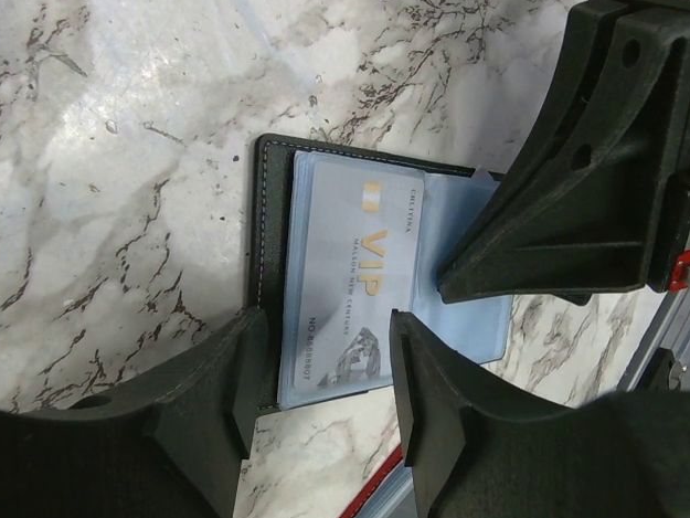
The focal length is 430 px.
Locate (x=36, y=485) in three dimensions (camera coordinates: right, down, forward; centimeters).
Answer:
(-3.3, 2.4, 4.5)

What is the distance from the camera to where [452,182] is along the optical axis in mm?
199

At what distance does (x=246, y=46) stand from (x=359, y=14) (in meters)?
0.051

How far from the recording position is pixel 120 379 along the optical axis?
0.450 feet

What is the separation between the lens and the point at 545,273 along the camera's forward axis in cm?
18.7

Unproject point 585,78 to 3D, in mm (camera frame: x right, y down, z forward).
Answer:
(85, -63, 151)

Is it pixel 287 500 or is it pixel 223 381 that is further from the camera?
pixel 287 500

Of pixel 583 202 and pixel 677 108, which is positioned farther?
pixel 583 202

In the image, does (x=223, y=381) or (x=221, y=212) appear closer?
(x=223, y=381)

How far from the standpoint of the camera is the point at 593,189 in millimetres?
162

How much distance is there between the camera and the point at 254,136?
0.496ft

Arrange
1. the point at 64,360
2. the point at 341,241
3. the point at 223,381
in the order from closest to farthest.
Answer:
the point at 223,381
the point at 64,360
the point at 341,241

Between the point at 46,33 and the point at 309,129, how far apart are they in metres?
0.082

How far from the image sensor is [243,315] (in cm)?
13.6

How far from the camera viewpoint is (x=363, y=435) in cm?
20.1

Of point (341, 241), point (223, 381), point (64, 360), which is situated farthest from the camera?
point (341, 241)

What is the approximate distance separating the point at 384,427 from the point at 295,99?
154mm

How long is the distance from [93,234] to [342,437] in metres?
0.133

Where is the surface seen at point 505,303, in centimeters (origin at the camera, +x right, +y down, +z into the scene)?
(8.7, 2.4, 23.3)

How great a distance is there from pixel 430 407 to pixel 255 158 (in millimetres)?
103

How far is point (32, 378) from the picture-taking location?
12.3cm

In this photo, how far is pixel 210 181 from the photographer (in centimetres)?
14.5

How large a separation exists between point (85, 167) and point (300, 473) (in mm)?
144
